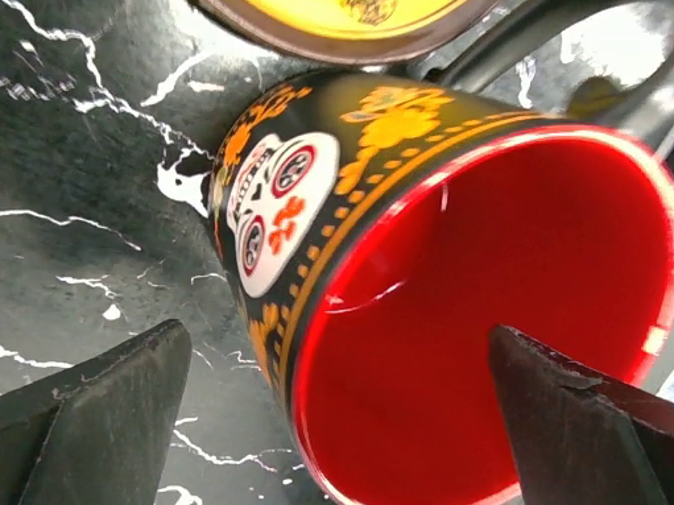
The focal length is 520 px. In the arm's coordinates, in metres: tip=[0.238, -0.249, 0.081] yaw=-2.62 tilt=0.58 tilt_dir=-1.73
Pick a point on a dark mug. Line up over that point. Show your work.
Dark mug: at (359, 197)
Spot straight below the gripper: (276, 248)
Error right in the picture ≈ -0.010 m (as if seen from straight overhead; perspective puts the point's pixel right of the landing spot)
Error up in the picture ≈ 0.052 m
Picture right, in the arm's axes = (cos(yaw), sin(yaw)) = (cos(-2.62), sin(-2.62)) = (-0.867, -0.498)
Picture up, in the arm's axes = (-sin(yaw), cos(yaw)) = (0.498, -0.867)
Move = error right * picture right + error up * picture up = -0.010 * (-0.867, -0.498) + 0.052 * (0.498, -0.867) = (0.035, -0.040) m
Goal = tip + move = (0.238, -0.249) + (0.035, -0.040) = (0.273, -0.289) m
Length of the move = sqrt(0.035^2 + (-0.040)^2) = 0.053 m
Lined up already (within 0.02 m)? 0.053 >= 0.02, so no
